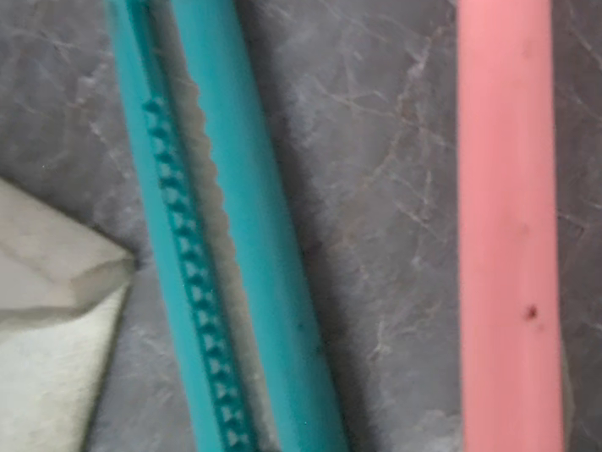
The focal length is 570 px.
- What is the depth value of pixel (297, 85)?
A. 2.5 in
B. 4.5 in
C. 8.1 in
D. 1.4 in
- B
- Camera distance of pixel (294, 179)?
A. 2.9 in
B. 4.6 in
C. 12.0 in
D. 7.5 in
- B
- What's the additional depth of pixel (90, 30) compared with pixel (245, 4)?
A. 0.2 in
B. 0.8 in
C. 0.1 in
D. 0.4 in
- B
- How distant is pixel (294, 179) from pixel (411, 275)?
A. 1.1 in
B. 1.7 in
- A
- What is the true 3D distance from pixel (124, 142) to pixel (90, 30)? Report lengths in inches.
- 0.9 in
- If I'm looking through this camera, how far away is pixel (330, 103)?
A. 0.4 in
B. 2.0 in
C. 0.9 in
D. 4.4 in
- D
